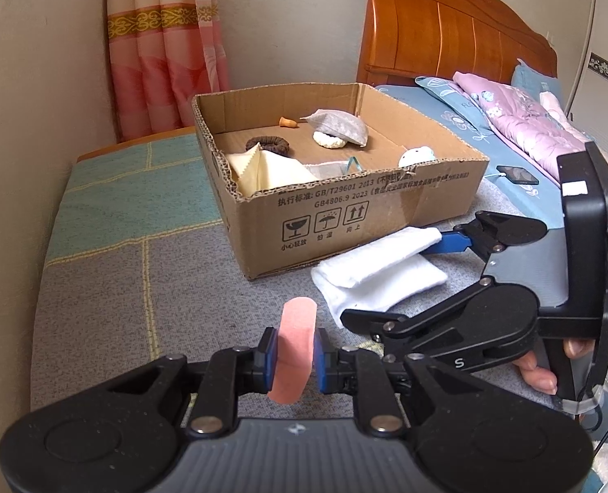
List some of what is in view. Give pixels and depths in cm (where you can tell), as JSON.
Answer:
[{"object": "grey fabric pouch", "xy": [341, 126], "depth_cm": 34.2}, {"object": "brown scrunchie", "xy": [268, 145]}, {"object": "grey patchwork cover", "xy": [136, 283], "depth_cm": 21.3}, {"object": "white scrunchie", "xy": [327, 140], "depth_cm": 35.0}, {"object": "folded white towel", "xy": [378, 271], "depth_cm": 20.8}, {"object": "cream cloth", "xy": [265, 170], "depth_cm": 26.2}]

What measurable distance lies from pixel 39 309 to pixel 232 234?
185 mm

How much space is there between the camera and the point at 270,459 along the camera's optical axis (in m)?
0.05

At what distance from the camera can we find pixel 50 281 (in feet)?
0.66

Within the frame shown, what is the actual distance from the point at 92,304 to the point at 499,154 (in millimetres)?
1016

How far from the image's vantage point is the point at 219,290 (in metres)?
0.22

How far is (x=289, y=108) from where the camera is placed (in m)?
0.40

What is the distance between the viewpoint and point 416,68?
1.09 meters

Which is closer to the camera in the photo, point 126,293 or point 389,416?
point 389,416

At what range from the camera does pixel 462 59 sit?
112.1 centimetres

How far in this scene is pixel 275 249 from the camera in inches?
8.28

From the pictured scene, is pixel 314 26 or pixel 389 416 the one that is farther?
pixel 314 26

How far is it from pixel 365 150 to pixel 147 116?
0.61 meters

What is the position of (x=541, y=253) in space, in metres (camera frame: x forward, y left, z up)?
(0.146, -0.146, -0.002)

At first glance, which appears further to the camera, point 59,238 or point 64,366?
point 59,238

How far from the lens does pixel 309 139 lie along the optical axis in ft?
1.23

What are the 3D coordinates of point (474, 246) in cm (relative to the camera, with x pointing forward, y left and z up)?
(20.8, -13.1, 0.2)

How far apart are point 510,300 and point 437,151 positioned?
23.8cm
